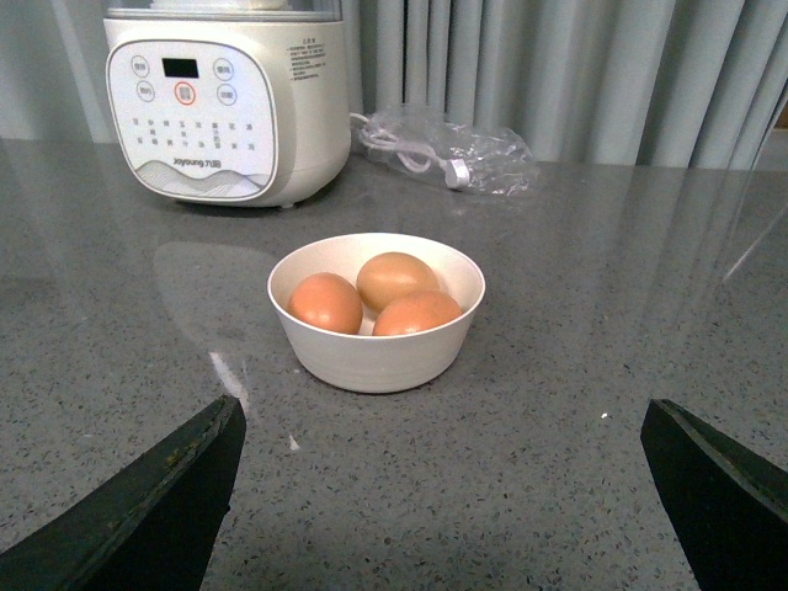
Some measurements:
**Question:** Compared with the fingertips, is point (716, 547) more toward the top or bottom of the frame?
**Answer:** Bottom

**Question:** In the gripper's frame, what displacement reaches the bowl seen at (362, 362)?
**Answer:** 2.4 centimeters left, 7.4 centimeters down, 11.4 centimeters forward

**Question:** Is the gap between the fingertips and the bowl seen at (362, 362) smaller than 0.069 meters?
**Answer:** No

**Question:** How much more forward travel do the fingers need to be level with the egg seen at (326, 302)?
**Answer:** 15.1 centimeters

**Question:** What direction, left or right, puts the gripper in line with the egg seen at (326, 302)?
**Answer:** Left

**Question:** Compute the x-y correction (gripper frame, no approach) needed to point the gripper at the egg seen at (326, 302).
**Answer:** 4.5 centimeters left, 6.2 centimeters down

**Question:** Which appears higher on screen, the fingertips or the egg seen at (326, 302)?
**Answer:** The egg seen at (326, 302)

